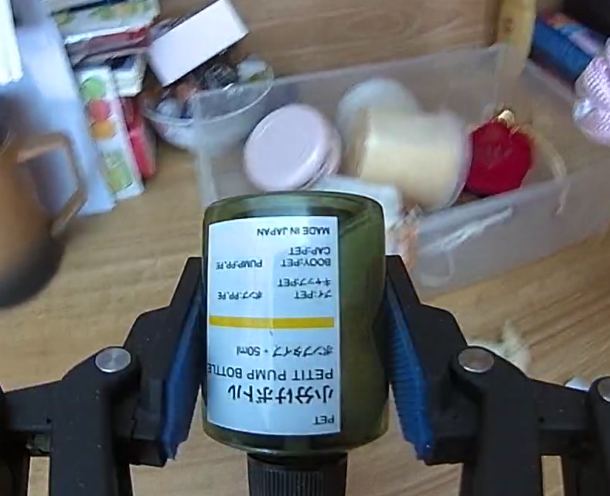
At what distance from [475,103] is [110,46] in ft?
0.968

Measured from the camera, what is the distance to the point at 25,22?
21.4 centimetres

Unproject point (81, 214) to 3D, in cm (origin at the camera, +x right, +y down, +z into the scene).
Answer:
(-17.1, -2.0, 33.7)

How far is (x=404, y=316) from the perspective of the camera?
0.321ft

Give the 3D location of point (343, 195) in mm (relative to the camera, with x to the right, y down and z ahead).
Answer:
(8, -10, 94)

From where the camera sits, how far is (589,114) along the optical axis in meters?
0.162

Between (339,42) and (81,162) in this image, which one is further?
(339,42)

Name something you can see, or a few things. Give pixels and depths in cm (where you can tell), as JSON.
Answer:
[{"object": "clear bin", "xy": [514, 222]}, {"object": "green pump bottle", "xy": [295, 331], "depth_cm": 8.9}]

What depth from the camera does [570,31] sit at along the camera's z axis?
0.388m

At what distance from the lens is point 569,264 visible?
29.1cm

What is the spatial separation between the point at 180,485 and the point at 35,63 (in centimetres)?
25.2

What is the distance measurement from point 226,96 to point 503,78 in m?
0.230

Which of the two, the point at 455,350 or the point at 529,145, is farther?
the point at 529,145

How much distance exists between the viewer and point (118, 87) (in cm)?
28.9

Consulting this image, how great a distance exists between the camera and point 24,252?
26.2 centimetres

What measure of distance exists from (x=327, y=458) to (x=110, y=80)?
27.5 cm

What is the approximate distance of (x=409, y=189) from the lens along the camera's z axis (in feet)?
0.942

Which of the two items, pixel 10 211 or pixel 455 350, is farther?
pixel 10 211
